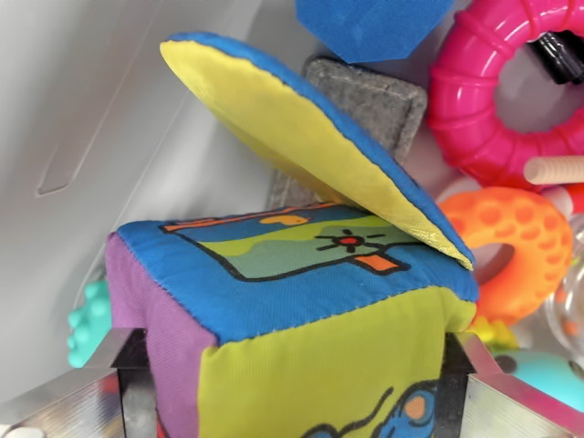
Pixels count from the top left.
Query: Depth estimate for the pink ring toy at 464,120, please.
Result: about 18.8 centimetres
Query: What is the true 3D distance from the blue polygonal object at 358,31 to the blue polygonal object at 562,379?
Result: about 17.1 centimetres
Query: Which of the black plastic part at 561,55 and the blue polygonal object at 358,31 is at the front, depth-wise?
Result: the blue polygonal object
